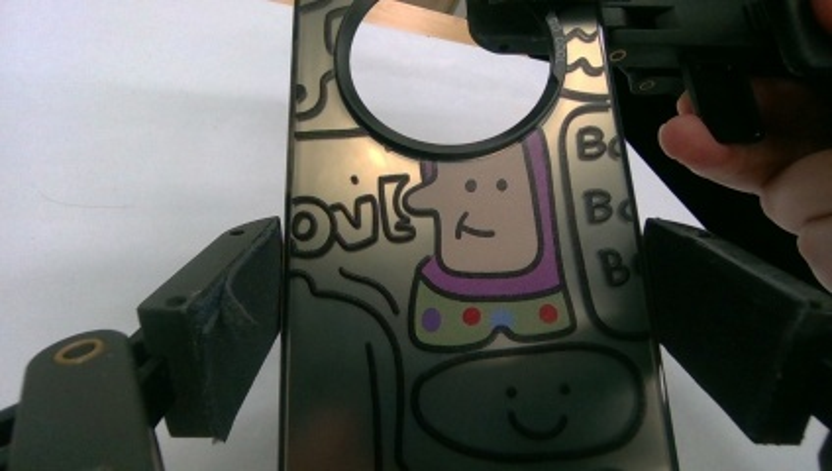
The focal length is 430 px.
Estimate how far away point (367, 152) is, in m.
0.091
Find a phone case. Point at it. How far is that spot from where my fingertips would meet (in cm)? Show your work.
Where the fingertips would meet: at (454, 259), depth ≈ 11.2 cm
Phone case: at (471, 350), depth ≈ 8.0 cm
Ahead = object depth - fingertip depth = 8.0 - 11.2 = -3.2 cm
Right of the fingertips ≈ 0.0 cm
Down from the fingertips ≈ 1.5 cm
Total distance = √(ahead² + right² + down²) = √((-3.2)² + 0.0² + 1.5²) = 3.5 cm
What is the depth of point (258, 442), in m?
0.128
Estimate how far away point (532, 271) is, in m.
0.083
